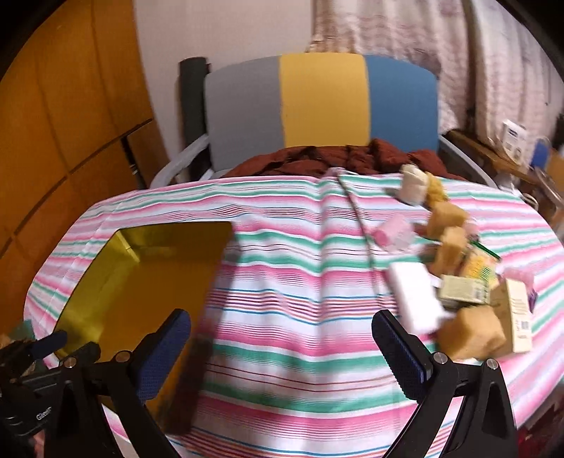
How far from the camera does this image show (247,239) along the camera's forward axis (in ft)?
1.08

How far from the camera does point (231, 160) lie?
3.192ft

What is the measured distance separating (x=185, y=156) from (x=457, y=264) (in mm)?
908

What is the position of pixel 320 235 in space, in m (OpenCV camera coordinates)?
(0.062, -0.018, 0.337)

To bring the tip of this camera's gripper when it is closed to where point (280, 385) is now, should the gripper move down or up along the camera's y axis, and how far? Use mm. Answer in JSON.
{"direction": "down", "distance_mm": 97}

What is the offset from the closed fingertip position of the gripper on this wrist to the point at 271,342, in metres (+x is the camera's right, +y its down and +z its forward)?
(-0.011, 0.064, 0.083)

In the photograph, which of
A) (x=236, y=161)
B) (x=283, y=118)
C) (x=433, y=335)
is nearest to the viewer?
(x=433, y=335)

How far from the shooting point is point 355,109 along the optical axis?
745 mm

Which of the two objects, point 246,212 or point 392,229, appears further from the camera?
point 246,212

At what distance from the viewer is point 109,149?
2.478 ft

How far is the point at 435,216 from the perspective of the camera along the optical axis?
271 mm

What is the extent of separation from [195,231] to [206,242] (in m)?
0.03

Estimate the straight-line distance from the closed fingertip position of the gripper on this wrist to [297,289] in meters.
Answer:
0.14

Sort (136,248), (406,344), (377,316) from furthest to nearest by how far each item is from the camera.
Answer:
(136,248) → (377,316) → (406,344)

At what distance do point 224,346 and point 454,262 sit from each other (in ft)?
1.01

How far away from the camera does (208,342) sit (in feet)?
0.68

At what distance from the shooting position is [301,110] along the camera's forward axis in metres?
0.79

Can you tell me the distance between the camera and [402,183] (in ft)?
1.17

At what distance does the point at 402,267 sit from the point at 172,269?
1.076 ft

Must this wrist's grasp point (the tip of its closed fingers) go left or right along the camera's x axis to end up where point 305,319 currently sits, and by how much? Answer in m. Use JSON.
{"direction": "right", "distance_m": 0.026}

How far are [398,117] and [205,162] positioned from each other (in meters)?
0.98

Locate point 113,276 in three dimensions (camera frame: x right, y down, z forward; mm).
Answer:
(-313, 55, 314)

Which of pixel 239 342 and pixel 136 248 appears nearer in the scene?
pixel 239 342

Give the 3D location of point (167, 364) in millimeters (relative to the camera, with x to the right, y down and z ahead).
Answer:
(-50, 52, 76)

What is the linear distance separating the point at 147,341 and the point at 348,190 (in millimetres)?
393

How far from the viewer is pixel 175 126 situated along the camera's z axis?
113.7 cm

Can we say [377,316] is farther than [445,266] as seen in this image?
No
